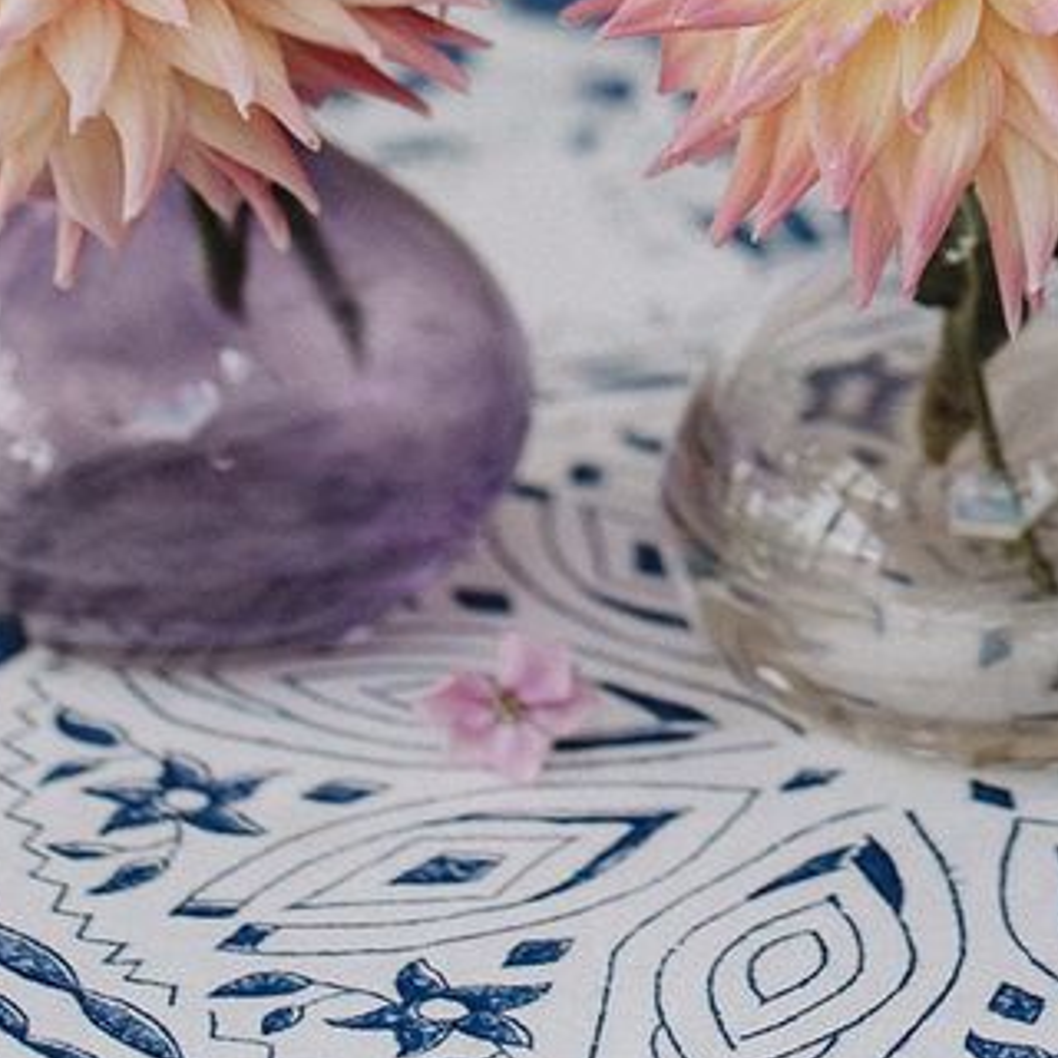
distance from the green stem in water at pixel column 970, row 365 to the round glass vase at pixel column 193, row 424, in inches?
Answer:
4.0 in
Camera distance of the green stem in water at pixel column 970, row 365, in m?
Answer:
0.739 m
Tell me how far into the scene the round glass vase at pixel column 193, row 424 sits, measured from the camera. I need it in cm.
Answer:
76.9 cm
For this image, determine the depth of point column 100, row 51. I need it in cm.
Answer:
71.5 cm
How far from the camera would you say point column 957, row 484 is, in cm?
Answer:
74.1 cm
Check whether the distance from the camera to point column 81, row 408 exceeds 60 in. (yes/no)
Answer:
no
